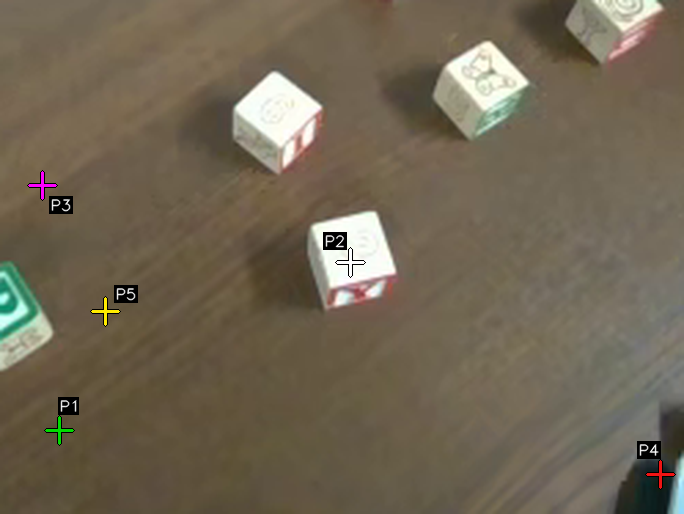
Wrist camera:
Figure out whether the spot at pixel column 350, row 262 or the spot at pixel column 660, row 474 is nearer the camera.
The spot at pixel column 660, row 474
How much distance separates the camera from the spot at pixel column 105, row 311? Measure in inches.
15.8 inches
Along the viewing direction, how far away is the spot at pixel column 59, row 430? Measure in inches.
15.0 inches
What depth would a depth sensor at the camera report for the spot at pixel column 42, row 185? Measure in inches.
16.6 inches
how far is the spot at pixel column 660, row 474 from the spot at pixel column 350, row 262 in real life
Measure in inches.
6.6 inches
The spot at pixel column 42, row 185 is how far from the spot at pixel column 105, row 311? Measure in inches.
2.9 inches
